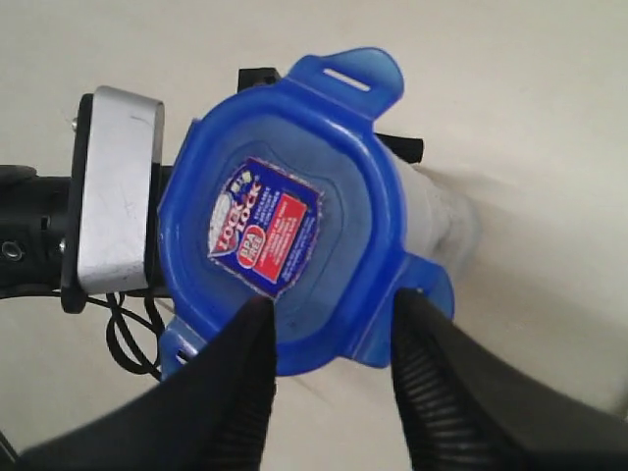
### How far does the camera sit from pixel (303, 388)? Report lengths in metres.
Maybe 0.335 metres.

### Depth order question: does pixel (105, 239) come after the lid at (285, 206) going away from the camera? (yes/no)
yes

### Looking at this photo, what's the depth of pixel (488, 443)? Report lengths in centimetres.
5.6 centimetres or so.

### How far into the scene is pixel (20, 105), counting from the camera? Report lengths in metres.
Approximately 0.507 metres.

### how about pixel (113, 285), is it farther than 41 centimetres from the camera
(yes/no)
no

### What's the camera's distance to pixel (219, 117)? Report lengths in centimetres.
Pixel (219, 117) sits about 15.9 centimetres away.

